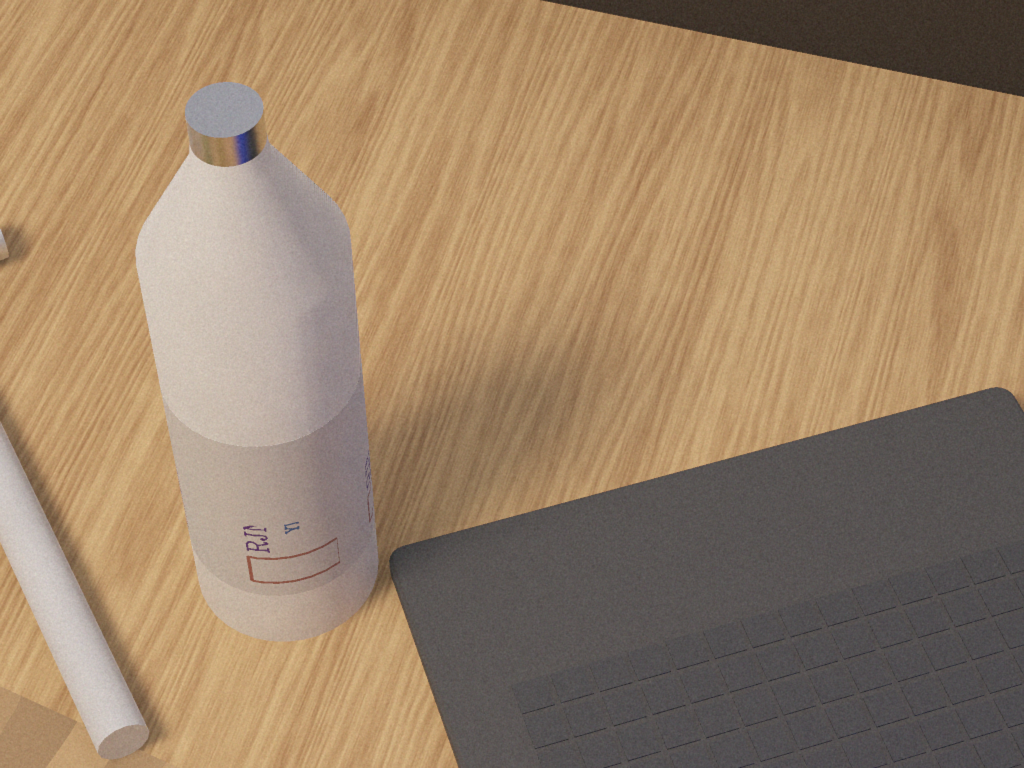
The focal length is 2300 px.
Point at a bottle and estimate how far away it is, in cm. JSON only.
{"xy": [261, 376], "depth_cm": 93.6}
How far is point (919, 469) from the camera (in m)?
1.141
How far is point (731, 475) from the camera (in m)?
1.139
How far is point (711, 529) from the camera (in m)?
1.119
